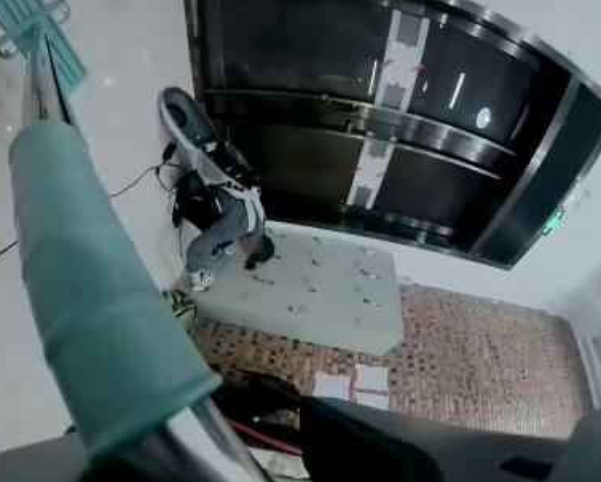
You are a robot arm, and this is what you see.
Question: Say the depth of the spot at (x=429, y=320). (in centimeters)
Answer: 220.1

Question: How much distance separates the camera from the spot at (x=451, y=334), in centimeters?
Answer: 212.5

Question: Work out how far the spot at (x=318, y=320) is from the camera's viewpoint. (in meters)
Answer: 1.632

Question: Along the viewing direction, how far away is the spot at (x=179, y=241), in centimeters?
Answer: 158.7

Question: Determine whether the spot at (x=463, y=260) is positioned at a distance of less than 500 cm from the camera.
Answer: yep

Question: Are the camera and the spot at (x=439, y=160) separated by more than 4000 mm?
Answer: nope

